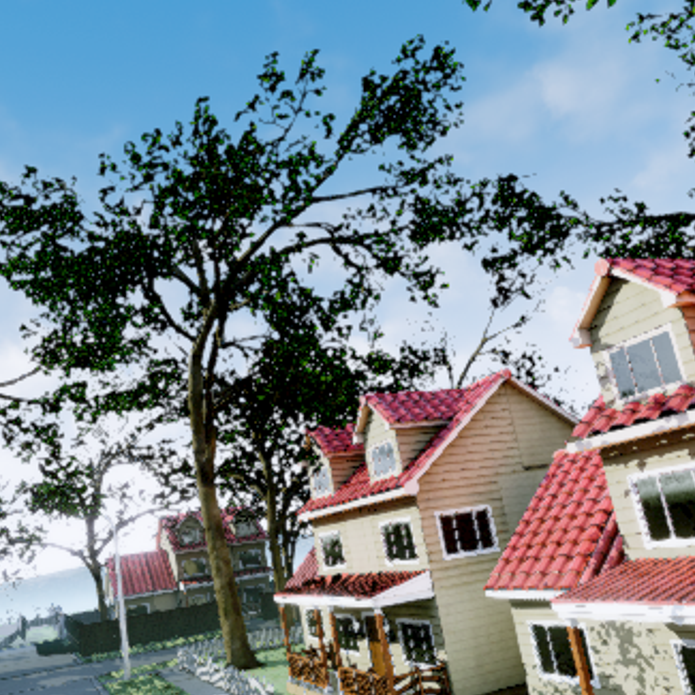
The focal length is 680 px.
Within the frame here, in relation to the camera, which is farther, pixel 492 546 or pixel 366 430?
pixel 366 430

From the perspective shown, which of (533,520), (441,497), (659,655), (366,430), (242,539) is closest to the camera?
(659,655)

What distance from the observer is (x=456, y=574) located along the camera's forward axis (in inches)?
785

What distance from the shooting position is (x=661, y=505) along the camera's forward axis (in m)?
13.0

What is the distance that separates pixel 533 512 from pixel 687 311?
8.27 m

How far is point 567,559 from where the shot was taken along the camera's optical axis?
53.6ft

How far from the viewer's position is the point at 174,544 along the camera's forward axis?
5629 centimetres

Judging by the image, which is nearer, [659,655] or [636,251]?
[659,655]

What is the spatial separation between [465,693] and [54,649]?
4821cm

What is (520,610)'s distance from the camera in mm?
17662

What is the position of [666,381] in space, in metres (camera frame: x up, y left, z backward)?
(-0.68, -5.64, -12.95)

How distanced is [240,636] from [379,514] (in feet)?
44.3

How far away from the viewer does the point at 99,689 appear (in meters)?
31.7

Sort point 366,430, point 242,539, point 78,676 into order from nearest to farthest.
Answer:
point 366,430
point 78,676
point 242,539

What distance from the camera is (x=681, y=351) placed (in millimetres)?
12634

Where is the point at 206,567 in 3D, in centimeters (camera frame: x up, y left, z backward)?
(-1902, 1224, -5667)

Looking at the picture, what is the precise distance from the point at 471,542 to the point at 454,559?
0.84m

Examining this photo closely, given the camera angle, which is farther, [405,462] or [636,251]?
[636,251]

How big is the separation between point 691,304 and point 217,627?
47114 mm

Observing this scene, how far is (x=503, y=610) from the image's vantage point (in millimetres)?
20247

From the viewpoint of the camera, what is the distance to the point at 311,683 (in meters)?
22.9

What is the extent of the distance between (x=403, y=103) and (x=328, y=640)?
2606cm

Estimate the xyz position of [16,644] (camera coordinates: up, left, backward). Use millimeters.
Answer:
(-30751, 34222, -65649)
